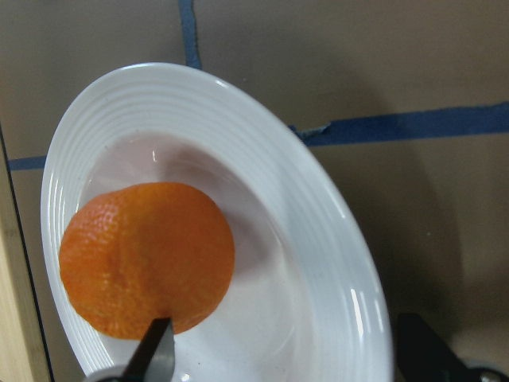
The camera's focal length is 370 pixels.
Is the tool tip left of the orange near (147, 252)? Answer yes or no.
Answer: No.
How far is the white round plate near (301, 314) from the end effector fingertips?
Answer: 9 millimetres.
